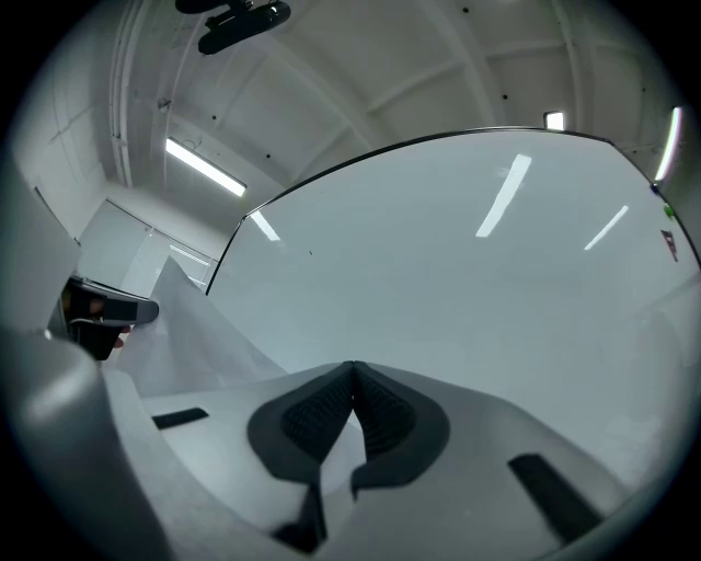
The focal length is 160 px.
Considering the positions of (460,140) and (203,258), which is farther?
(203,258)

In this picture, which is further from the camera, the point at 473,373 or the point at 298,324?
the point at 298,324

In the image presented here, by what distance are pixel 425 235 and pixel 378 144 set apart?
2.622 meters

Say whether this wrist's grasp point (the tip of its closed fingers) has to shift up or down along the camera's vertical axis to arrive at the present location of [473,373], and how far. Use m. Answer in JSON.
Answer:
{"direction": "down", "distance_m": 0.019}

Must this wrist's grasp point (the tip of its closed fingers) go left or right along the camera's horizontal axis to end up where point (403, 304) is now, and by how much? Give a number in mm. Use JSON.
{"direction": "right", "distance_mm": 55}

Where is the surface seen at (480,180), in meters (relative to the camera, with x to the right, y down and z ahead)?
(0.176, -0.138, 0.174)

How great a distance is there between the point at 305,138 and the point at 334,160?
1.833 feet

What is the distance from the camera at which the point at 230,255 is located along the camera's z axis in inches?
17.30

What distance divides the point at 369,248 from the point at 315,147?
9.048 feet

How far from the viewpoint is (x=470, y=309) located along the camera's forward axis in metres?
0.123

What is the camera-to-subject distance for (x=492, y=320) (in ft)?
0.362

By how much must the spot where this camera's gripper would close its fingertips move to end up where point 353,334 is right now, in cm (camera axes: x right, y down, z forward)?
(0.8, 0.2, 5.3)

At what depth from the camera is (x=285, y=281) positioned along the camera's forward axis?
0.248m

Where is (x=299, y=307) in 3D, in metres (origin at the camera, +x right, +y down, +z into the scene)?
(-0.069, 0.036, 0.209)

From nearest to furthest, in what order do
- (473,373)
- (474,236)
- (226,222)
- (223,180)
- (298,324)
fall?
(473,373) < (474,236) < (298,324) < (223,180) < (226,222)

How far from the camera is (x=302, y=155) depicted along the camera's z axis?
2173 mm

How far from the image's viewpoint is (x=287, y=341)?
0.192 metres

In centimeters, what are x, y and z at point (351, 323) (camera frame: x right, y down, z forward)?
(-0.2, 4.5, 16.6)

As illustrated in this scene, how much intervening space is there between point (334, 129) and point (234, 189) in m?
1.564

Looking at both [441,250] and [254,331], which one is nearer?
[441,250]

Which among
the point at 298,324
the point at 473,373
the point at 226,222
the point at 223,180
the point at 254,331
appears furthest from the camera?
the point at 226,222

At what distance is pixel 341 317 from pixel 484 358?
0.138 m

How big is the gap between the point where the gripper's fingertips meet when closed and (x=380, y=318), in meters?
0.062

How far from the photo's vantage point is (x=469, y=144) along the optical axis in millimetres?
218

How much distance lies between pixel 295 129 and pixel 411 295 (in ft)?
9.380

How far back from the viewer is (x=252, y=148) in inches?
79.91

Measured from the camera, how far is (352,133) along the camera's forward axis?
186.0cm
